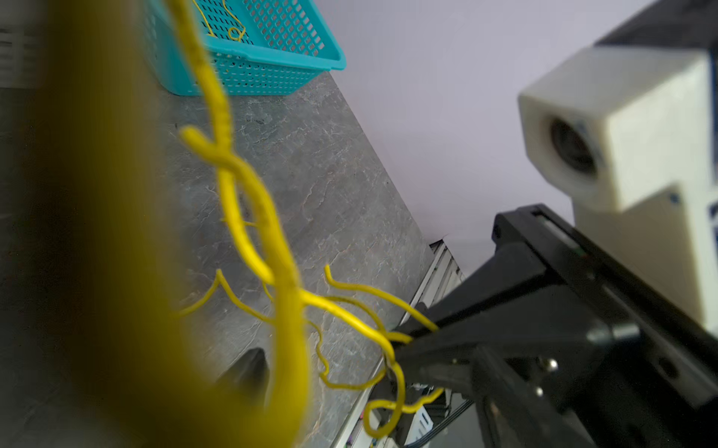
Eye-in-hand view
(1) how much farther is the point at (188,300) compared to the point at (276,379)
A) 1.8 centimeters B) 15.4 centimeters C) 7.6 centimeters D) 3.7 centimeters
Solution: B)
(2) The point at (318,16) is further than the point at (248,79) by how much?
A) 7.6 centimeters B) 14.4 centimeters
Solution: A)
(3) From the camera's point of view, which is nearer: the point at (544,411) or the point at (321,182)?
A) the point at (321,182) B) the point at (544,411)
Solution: B)
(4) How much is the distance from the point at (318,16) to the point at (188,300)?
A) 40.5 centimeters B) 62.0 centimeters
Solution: A)
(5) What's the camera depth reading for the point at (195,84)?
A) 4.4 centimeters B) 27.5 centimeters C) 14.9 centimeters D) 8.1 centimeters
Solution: B)
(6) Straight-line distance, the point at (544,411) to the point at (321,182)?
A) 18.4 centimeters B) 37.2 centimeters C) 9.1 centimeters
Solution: B)
